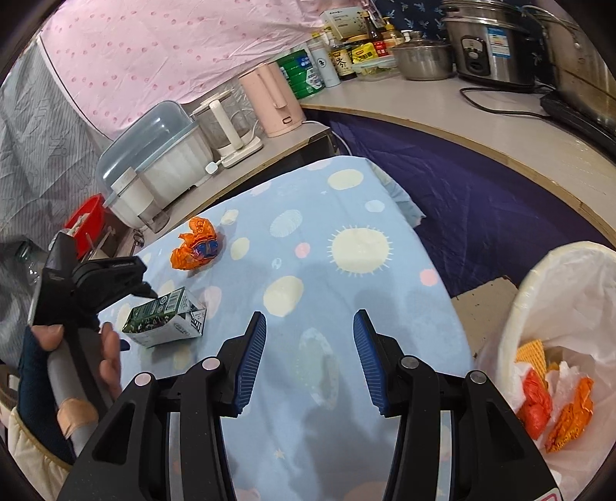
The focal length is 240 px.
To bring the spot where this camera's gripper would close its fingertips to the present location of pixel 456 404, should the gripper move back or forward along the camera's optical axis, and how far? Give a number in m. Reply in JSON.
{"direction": "back", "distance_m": 0.067}

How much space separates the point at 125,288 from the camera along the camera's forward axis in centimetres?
19.2

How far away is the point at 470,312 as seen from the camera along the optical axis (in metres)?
0.361

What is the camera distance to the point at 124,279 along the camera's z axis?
0.186 m

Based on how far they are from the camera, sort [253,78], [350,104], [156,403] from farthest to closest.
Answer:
1. [253,78]
2. [350,104]
3. [156,403]

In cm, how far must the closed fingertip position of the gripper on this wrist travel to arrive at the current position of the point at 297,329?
9.2

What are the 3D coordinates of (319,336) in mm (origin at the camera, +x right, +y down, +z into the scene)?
(9, 68, 203)

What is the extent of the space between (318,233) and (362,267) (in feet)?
0.244

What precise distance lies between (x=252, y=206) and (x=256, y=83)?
0.465m

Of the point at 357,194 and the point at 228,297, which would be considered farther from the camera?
the point at 357,194

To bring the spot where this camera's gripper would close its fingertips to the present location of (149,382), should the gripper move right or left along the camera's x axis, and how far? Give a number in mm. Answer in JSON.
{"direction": "left", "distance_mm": 57}

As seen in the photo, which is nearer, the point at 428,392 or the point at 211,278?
the point at 428,392

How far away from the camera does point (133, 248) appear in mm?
617

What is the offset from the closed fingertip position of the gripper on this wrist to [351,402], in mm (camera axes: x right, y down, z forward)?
(31, 74, 29)

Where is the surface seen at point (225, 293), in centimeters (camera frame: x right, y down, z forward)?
(-10.2, 4.2, 27.7)

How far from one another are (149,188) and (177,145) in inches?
6.07

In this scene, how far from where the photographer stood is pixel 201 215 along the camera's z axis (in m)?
0.436

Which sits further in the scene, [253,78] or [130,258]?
[253,78]

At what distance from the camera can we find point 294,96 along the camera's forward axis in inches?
24.87

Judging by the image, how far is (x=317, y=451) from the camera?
0.139 meters

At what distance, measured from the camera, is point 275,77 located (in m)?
0.544

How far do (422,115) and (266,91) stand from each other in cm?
46.9

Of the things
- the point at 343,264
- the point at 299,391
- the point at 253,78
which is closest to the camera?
the point at 299,391

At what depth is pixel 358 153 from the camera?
70.6 cm

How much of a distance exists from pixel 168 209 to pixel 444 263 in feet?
2.916

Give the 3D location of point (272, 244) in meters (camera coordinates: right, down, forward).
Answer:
(-0.046, -0.018, 0.294)

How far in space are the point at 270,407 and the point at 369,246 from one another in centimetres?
18.4
